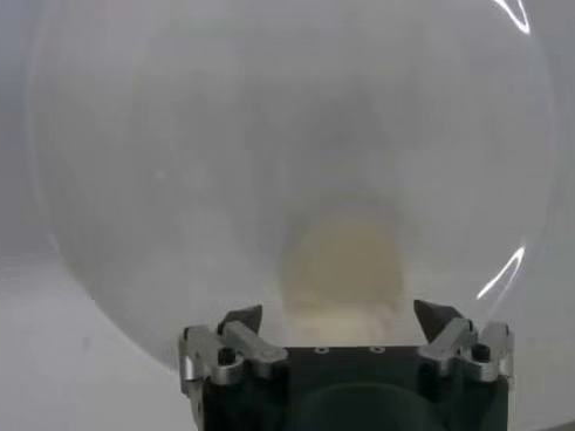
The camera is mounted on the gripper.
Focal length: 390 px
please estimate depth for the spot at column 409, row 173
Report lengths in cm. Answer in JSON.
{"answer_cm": 25.2}

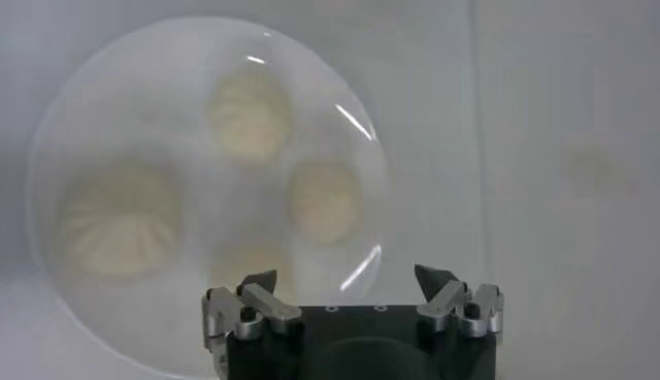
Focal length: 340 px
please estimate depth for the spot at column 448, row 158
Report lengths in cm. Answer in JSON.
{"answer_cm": 47.8}

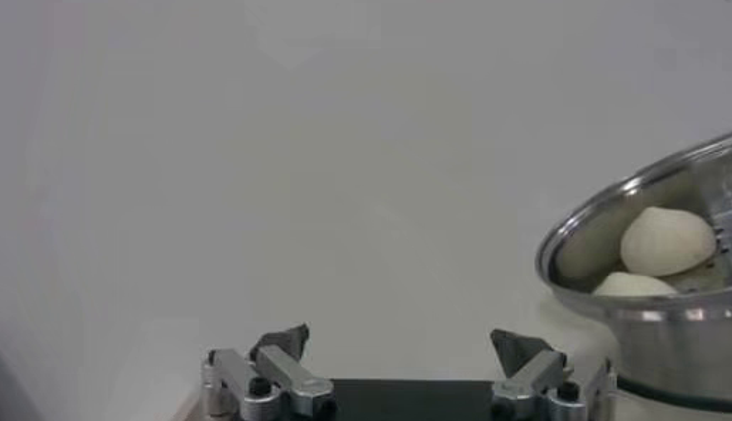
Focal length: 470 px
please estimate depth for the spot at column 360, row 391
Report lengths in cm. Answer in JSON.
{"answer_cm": 16.5}

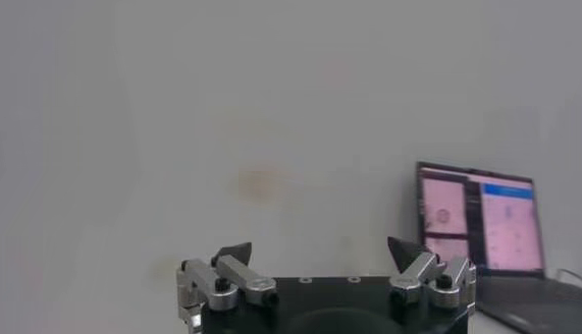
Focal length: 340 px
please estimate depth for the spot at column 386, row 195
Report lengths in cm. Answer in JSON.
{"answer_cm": 76.3}

